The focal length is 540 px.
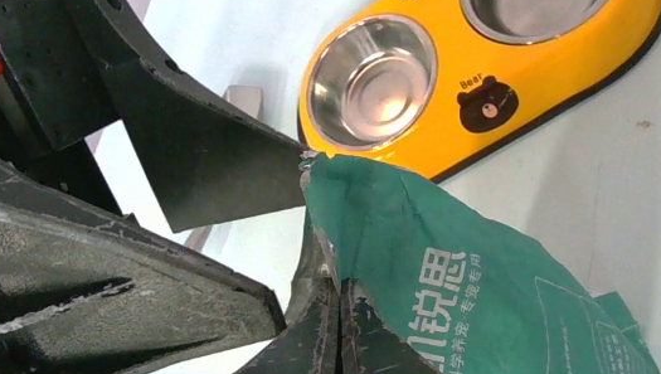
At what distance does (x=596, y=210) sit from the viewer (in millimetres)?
437

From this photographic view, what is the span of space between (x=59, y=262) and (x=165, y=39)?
71.0 cm

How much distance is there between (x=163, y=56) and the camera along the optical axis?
0.214m

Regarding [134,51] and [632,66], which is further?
[632,66]

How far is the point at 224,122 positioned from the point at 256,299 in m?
0.099

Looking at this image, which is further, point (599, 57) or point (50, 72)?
point (599, 57)

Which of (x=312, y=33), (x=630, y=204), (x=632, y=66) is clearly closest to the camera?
(x=630, y=204)

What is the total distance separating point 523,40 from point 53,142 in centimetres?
39.3

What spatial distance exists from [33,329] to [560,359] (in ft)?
0.528

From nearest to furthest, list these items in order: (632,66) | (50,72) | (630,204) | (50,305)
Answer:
(50,305) → (50,72) → (630,204) → (632,66)

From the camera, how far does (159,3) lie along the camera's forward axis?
0.809 m

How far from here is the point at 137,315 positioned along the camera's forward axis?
0.129 meters

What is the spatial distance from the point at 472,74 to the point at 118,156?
0.506m

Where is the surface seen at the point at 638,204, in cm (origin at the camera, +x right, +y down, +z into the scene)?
(24.5, 1.4, 42.3)

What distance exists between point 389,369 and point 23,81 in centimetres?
15.7

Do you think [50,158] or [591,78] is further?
[591,78]

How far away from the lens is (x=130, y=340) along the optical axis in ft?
0.433

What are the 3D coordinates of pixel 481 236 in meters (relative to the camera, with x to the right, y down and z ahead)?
(0.049, 0.016, 0.176)

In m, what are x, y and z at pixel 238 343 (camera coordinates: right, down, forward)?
(-0.022, 0.038, 0.129)

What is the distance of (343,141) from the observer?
0.539 meters

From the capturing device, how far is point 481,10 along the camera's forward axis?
0.505 meters

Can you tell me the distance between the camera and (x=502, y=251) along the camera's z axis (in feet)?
0.588

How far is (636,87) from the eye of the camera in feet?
1.470
